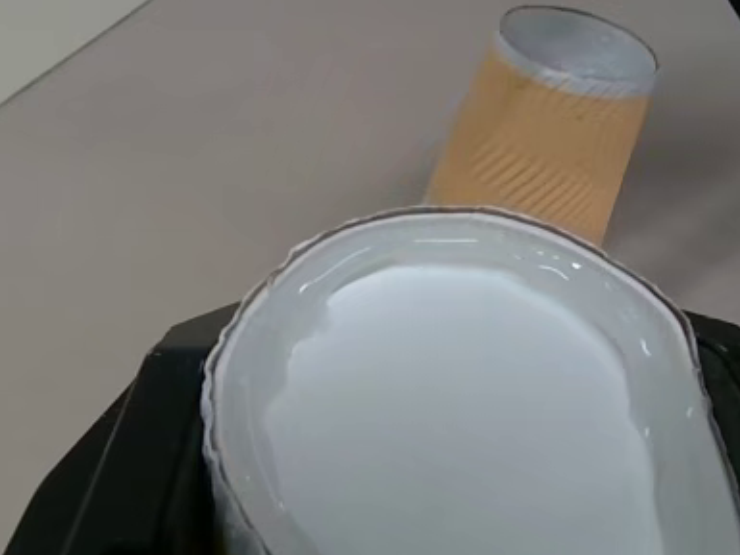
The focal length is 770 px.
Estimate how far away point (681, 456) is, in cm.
6.7
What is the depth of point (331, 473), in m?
0.065
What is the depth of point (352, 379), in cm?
7.1
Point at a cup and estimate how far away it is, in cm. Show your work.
Pixel: (541, 143)
Edges: (467, 94), (630, 150)
Apparent size = √((630 − 467)² + (150 − 94)²) = 172 px
True size ≈ 5.5 cm
Depth = focal length × true size / apparent size = 770 × 5.5 / 172 = 24.6 cm
